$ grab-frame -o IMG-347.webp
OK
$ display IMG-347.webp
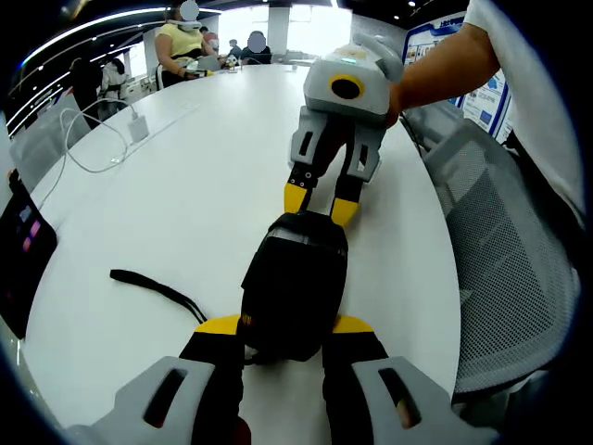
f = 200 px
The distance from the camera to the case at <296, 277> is 82 millimetres.
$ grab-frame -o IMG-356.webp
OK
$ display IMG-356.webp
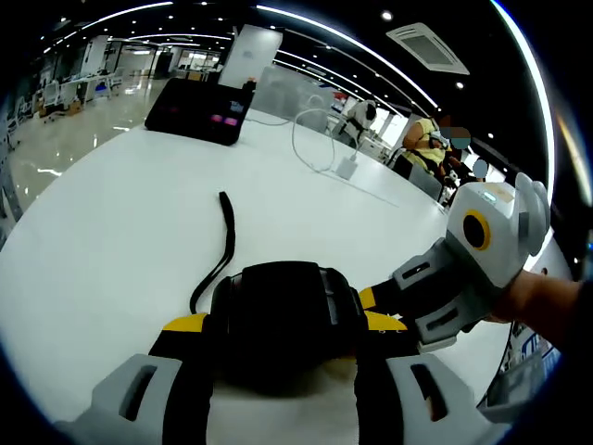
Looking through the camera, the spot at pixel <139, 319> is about 103 millimetres away.
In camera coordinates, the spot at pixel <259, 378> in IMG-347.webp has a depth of 111 millimetres.
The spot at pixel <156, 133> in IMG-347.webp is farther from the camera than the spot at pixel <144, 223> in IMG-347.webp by 152 millimetres.
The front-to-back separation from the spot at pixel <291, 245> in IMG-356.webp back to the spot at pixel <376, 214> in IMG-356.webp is 184 millimetres.
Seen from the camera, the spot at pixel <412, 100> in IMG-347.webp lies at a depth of 187 millimetres.
